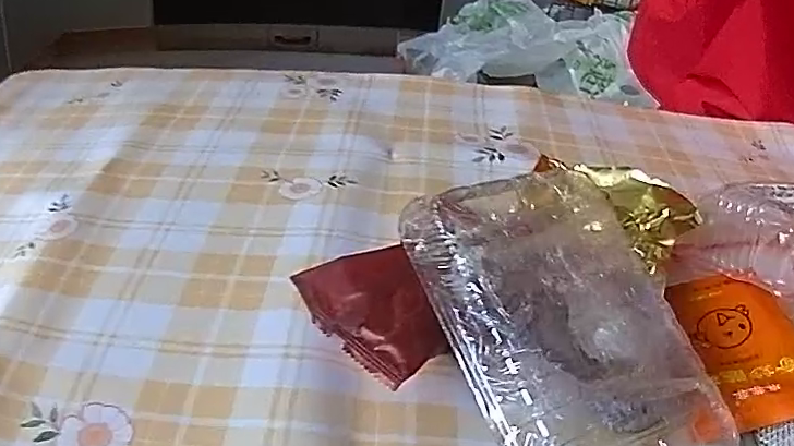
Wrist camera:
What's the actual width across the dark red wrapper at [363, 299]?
4.4 cm
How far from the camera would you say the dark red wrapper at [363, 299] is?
29.3 cm
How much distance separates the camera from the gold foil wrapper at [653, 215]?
40.7 cm
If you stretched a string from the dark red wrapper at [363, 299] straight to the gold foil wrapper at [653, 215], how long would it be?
20.3 cm
